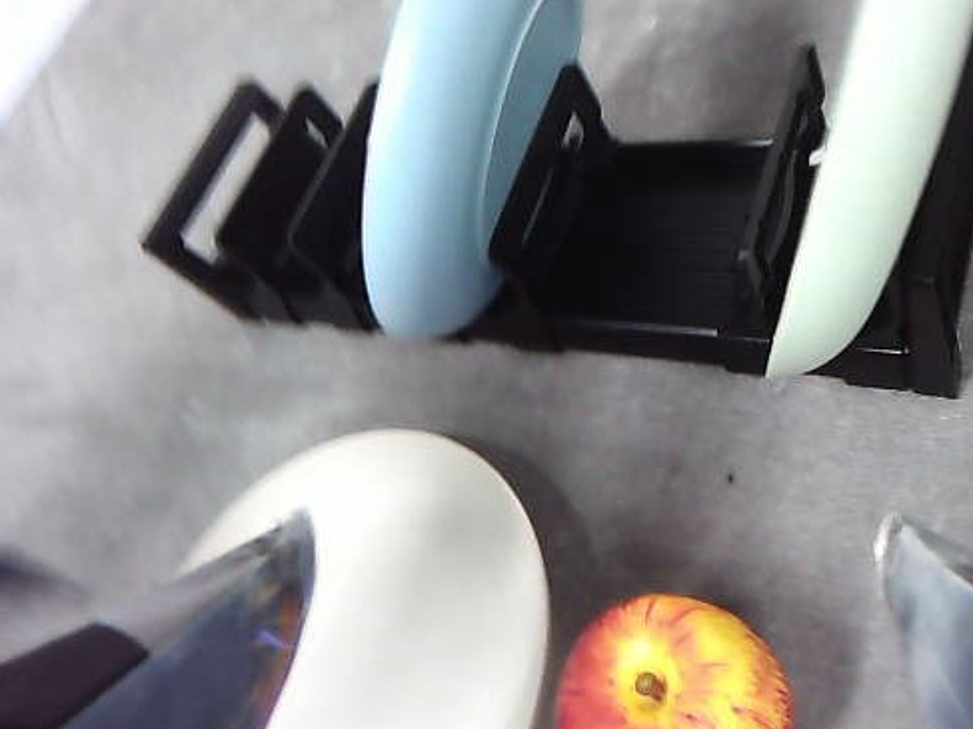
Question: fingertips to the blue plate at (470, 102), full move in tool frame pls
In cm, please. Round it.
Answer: Measured from the fingertips in the gripper frame, the blue plate at (470, 102) lies 4 cm to the left, 5 cm up and 19 cm forward.

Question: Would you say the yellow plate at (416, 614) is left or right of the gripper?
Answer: That's left.

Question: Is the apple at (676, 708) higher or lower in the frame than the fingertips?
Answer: In the frame, the apple at (676, 708) appears lower than the fingertips.

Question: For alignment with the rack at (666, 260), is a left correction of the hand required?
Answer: no

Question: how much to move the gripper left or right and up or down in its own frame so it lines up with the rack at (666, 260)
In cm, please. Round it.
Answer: Aligning the claw with the rack at (666, 260) in the end effector's frame takes 3 cm to the right and 3 cm down.

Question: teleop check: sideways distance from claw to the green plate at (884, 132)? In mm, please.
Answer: Roughly 69 mm to the right for the green plate at (884, 132).

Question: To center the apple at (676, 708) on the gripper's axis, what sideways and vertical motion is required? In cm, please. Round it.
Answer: The in-plane displacement from the gripper axis to the apple at (676, 708) amounts to 2 cm to the right and 12 cm down.

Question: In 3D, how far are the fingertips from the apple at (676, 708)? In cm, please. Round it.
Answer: Around 15 cm, I'd say.

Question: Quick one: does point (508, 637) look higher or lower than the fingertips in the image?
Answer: In the image, point (508, 637) appears lower than the fingertips.

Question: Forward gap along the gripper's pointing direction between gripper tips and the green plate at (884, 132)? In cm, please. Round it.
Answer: Approximately 11 cm.

